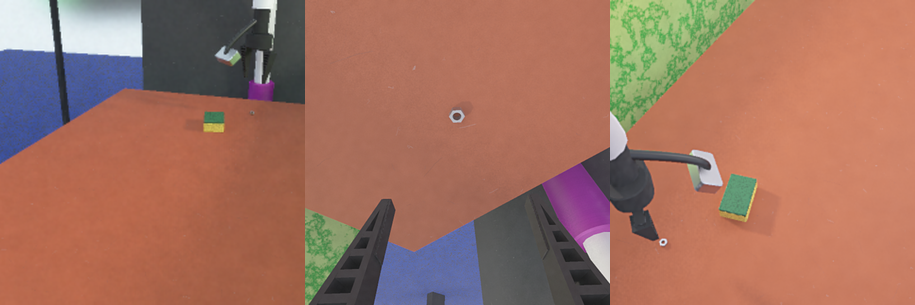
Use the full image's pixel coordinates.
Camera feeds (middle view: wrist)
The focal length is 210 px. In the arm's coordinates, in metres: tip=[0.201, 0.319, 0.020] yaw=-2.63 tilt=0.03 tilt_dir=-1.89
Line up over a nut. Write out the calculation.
Nut: at (456, 118)
Where the gripper would land: (454, 110)
Offset right in the picture ≈ 0.003 m
Offset up in the picture ≈ -0.007 m
Picture right, in the arm's axes = (cos(yaw), sin(yaw)) = (cos(-2.63), sin(-2.63)) = (-0.872, -0.490)
Picture up, in the arm's axes = (-sin(yaw), cos(yaw)) = (0.490, -0.872)
Move = offset right · picture right + offset up · picture up = 0.003 · (-0.872, -0.490) + (-0.007) · (0.490, -0.872) = (-0.006, 0.005) m
Goal = tip + move = (0.201, 0.319) + (-0.006, 0.005) = (0.195, 0.324) m
Length of the move = √((-0.006)² + 0.005²) = 0.008 m
Lined up before moving (within 0.02 m)? 0.008 < 0.02, so yes
